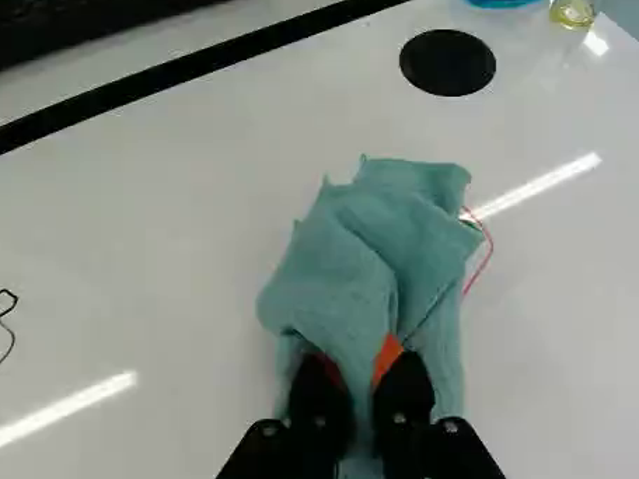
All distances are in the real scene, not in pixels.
### How far is the spot at column 582, row 458 located from the spot at column 523, row 39?
37.4cm

### Which one is farther, camera-wise: the spot at column 582, row 458 or the spot at column 523, row 39?
The spot at column 523, row 39

### Estimate how far from the lens the spot at column 73, row 195 is.
29.9cm

### Let me check the distance from the spot at column 73, row 195 to the spot at column 297, row 164.
18.1cm

